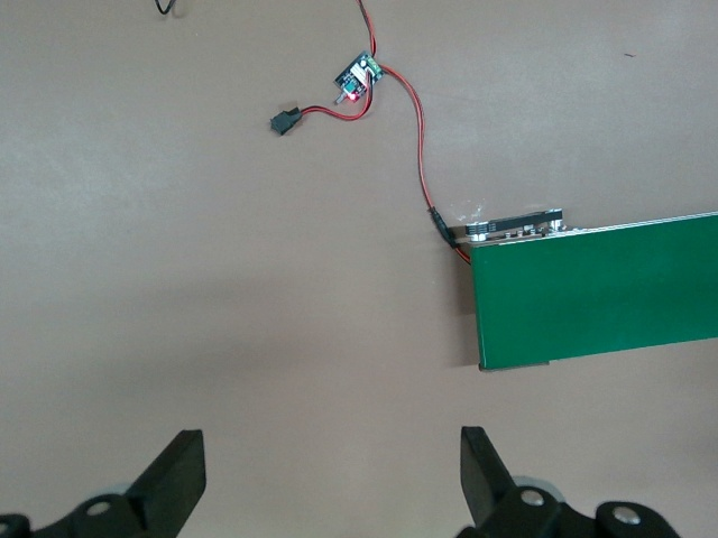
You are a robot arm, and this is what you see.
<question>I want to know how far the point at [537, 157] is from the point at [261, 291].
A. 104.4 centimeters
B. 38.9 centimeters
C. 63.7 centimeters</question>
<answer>B. 38.9 centimeters</answer>
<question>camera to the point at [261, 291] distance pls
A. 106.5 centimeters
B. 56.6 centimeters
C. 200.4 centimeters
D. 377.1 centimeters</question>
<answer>B. 56.6 centimeters</answer>
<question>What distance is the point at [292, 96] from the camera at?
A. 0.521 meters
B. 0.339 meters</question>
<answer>A. 0.521 meters</answer>
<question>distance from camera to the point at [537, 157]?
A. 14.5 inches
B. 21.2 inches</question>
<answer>B. 21.2 inches</answer>
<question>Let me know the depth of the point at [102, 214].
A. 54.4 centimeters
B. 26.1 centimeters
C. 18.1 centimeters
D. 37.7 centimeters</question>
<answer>A. 54.4 centimeters</answer>
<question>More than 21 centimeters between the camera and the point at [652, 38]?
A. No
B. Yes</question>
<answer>B. Yes</answer>
